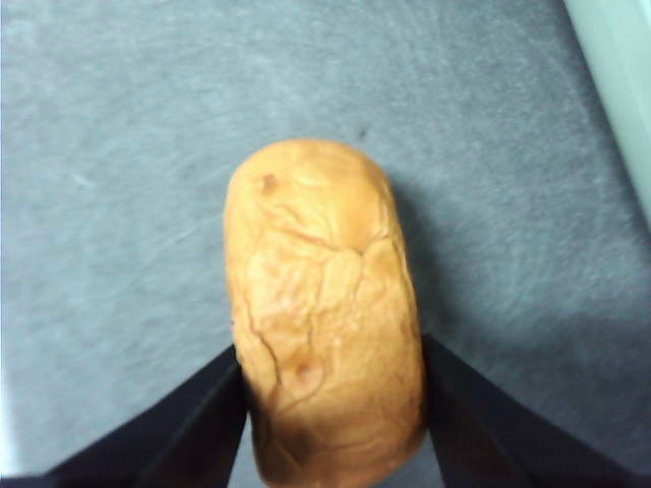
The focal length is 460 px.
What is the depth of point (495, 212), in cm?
14.7
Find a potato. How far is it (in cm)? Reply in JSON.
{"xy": [327, 334], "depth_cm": 9.4}
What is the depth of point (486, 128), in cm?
15.1
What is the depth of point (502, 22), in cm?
15.5
